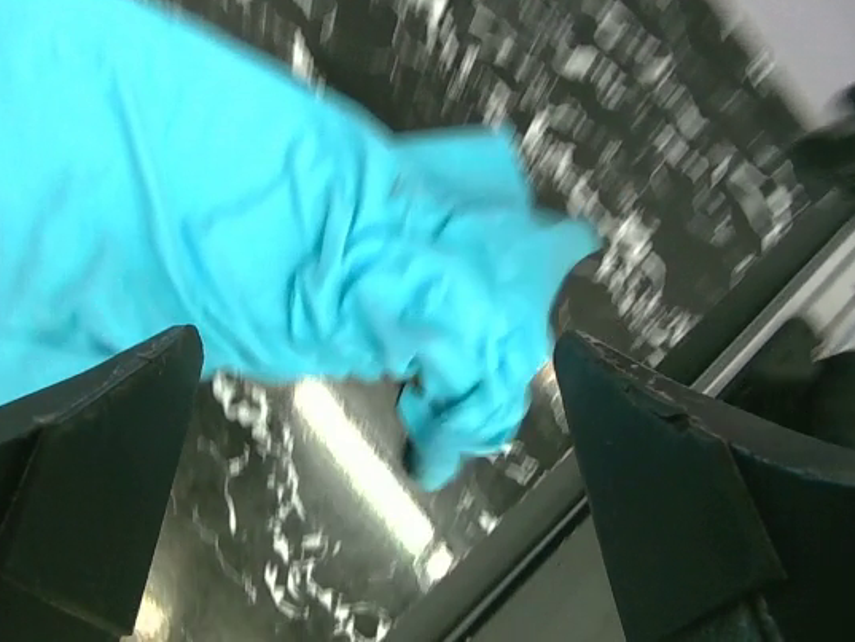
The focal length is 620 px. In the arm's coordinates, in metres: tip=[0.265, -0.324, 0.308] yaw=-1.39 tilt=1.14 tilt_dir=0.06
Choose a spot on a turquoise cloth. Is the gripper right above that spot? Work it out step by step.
Turquoise cloth: pixel (102, 176)
Going straight down, the gripper lands at: (270, 397)
Error right in the image ≈ -0.121 m
Error up in the image ≈ 0.140 m
Image right, in the arm's axes = (cos(yaw), sin(yaw)) = (cos(-1.39), sin(-1.39)) = (0.180, -0.984)
Image up, in the arm's axes = (-sin(yaw), cos(yaw)) = (0.984, 0.180)
Move = error right × image right + error up × image up = -0.121 × (0.180, -0.984) + 0.140 × (0.984, 0.180) = (0.116, 0.144) m
Target = tip + move = (0.265, -0.324) + (0.116, 0.144) = (0.381, -0.180) m
Length of the move = √(0.116² + 0.144²) = 0.185 m
Lined up (within 0.02 m)? 0.185 ≥ 0.02, so no
